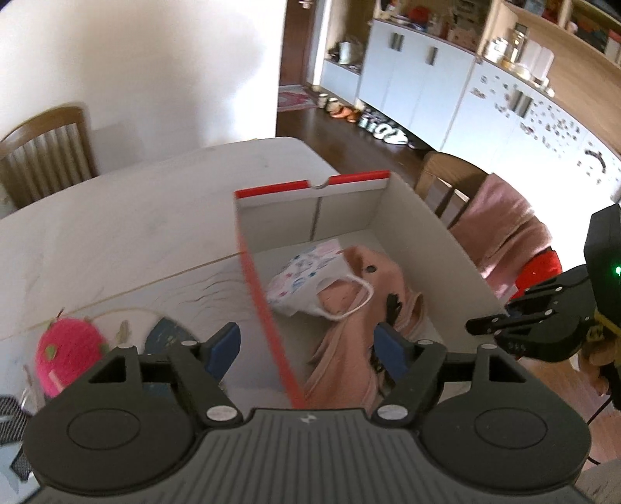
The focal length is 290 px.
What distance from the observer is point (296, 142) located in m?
0.585

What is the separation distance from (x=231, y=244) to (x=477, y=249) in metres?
0.537

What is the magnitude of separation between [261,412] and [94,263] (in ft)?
1.351

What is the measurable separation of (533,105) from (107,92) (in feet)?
6.766

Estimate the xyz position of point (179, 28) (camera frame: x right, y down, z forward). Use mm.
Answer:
(-476, -857, 744)

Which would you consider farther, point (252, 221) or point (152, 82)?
point (152, 82)

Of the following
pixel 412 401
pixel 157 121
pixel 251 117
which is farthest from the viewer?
pixel 251 117

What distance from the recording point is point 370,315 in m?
0.260

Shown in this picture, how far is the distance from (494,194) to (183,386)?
665 millimetres

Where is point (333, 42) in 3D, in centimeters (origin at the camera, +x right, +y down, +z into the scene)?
(25.9, -216.6, 231.7)

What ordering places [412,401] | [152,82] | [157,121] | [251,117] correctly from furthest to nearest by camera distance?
[251,117], [157,121], [152,82], [412,401]

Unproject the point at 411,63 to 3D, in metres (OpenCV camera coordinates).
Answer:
(0.757, -1.423, 1.666)

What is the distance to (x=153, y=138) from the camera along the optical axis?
1039 mm

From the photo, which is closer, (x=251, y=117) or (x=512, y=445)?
(x=512, y=445)

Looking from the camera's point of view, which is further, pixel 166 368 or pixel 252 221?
pixel 252 221

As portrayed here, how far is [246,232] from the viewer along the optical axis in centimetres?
34.4

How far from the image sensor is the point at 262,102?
1182 mm

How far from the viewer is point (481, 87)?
1.309 meters

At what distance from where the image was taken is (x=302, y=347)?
31.2cm

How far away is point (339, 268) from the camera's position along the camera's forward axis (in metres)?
0.302

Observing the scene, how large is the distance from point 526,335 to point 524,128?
5.507ft

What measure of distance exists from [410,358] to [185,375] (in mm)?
77

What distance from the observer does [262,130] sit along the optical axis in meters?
1.302
